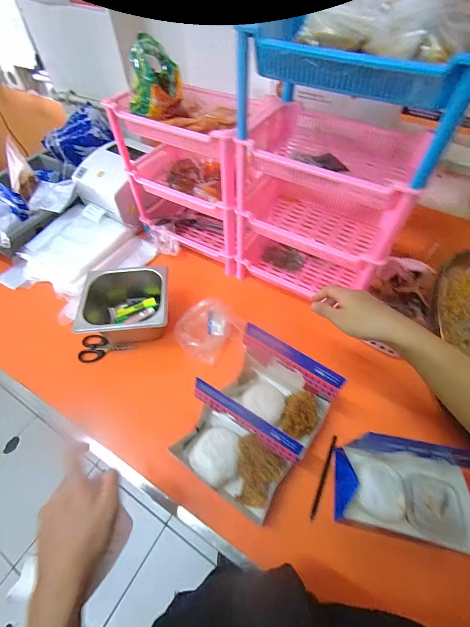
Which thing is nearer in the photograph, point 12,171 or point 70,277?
point 70,277

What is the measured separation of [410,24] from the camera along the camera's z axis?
1.209 ft

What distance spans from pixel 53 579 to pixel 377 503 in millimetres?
419

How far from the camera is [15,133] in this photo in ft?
4.067

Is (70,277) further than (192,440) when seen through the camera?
Yes

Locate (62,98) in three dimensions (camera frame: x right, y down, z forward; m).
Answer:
(-0.518, -0.646, 0.869)

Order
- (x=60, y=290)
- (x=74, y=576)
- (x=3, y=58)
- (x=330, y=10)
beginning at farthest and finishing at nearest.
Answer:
(x=3, y=58)
(x=60, y=290)
(x=330, y=10)
(x=74, y=576)

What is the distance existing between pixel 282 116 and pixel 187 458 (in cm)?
67.2

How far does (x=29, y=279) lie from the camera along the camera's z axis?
28.90 inches

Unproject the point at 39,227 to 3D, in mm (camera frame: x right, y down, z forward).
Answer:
(-505, -222, 748)

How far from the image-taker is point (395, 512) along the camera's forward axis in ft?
1.409

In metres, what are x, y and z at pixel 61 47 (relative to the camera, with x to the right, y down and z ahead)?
(-0.488, -0.747, 0.812)

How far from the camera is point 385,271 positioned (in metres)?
0.678

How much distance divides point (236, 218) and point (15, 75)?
1.073 metres

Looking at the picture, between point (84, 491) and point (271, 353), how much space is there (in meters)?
0.310

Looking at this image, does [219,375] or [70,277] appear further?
[70,277]

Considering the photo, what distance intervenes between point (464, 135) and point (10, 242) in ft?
3.326

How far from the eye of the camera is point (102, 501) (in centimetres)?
31.4

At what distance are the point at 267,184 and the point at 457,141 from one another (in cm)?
38.1

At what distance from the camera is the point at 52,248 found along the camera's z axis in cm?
73.1

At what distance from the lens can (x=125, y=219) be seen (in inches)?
29.92

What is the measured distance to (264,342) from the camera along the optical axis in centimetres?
48.0

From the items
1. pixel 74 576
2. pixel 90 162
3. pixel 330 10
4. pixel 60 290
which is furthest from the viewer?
pixel 90 162
